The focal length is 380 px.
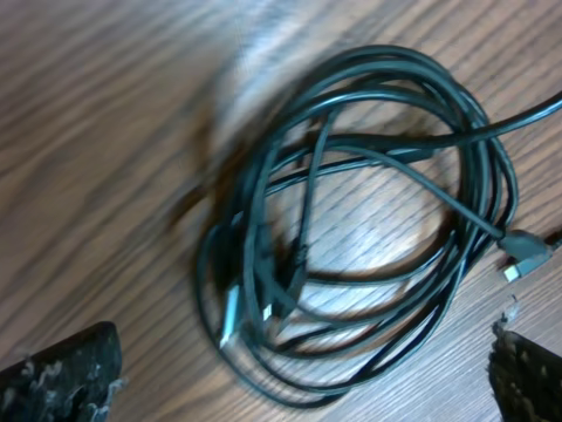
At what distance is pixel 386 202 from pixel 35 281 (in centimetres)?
15.3

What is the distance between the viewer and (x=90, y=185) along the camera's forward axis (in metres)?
0.151

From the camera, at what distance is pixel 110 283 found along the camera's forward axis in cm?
16.6

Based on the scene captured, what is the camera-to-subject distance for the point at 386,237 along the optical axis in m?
0.186

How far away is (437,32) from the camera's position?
0.511 feet

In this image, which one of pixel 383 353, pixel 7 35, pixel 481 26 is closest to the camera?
pixel 7 35

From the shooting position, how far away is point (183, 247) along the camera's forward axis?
0.167m

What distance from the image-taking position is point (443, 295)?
0.656 ft

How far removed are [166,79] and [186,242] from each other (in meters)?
0.066

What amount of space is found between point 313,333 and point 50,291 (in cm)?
12.0

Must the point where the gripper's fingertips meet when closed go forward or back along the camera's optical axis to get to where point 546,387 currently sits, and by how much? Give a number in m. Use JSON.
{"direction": "back", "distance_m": 0.025}

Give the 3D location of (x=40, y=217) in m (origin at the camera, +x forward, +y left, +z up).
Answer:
(0.152, 0.091, -0.002)

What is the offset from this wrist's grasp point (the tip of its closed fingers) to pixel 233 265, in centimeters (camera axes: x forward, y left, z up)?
(7.1, 2.7, 1.0)

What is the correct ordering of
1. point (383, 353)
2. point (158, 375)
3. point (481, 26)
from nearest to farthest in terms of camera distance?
point (481, 26)
point (158, 375)
point (383, 353)

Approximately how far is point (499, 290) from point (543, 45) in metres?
0.133

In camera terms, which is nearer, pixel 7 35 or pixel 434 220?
pixel 7 35

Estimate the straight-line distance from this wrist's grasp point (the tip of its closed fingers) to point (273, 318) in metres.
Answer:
0.095

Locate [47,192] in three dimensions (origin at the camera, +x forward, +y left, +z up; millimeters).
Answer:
(149, 87, 7)

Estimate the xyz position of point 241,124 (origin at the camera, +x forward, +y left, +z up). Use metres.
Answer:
(0.154, 0.015, 0.034)

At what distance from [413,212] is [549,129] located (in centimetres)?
8.3

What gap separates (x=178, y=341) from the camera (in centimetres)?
18.2

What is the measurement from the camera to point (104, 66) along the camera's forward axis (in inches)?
5.44

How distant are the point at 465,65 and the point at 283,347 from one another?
0.160 meters

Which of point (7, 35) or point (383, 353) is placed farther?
point (383, 353)

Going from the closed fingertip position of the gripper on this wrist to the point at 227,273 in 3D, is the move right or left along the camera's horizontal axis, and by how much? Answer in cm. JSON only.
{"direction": "left", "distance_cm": 2.9}

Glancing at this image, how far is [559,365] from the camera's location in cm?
6.8

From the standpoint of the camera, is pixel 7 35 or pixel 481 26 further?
pixel 481 26
